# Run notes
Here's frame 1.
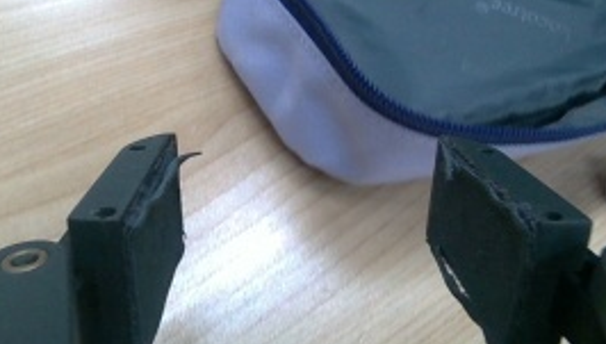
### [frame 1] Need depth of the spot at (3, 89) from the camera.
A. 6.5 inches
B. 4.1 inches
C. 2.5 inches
A. 6.5 inches

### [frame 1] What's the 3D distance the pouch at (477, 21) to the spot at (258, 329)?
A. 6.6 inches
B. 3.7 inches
A. 6.6 inches

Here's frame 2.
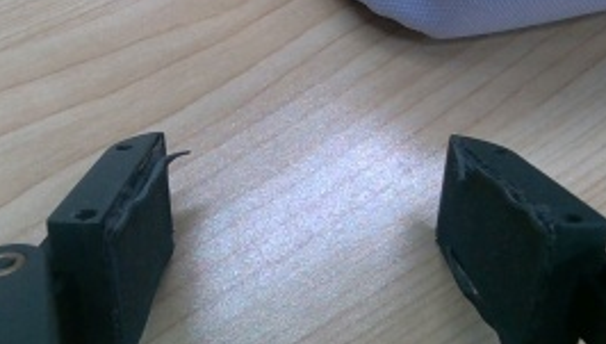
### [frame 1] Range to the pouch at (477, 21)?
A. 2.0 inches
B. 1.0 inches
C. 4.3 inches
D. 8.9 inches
D. 8.9 inches

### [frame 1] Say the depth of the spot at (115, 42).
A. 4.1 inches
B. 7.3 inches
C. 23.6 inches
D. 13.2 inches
B. 7.3 inches

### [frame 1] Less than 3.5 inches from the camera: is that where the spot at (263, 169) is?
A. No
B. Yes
A. No

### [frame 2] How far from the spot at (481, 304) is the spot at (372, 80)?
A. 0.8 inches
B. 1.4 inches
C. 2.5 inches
C. 2.5 inches

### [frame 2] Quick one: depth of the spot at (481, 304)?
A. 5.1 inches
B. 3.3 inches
B. 3.3 inches

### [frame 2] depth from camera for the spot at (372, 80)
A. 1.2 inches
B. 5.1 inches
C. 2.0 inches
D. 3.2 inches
B. 5.1 inches

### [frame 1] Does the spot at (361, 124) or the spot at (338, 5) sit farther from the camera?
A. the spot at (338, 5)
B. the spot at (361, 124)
A. the spot at (338, 5)

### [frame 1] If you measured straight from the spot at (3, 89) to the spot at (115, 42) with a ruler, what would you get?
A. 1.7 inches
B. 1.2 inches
A. 1.7 inches

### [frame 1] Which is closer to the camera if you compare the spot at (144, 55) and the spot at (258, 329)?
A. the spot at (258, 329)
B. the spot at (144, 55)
A. the spot at (258, 329)

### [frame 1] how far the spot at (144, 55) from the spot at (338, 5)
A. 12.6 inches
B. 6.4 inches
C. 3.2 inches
C. 3.2 inches

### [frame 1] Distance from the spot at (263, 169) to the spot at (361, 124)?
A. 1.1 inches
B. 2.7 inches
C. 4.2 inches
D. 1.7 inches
D. 1.7 inches

